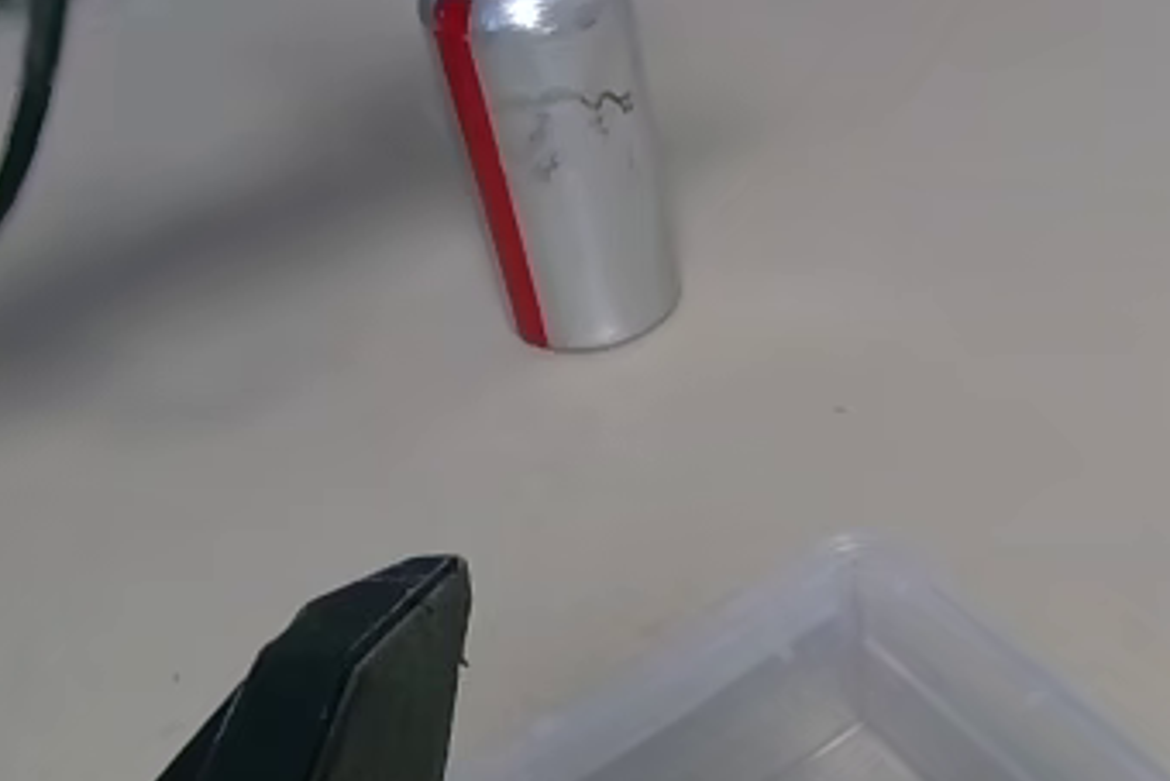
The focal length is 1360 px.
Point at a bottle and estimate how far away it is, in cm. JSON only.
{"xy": [555, 122], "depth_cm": 35.1}
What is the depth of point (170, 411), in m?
0.42
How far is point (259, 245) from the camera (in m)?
0.50
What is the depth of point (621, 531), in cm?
35.3
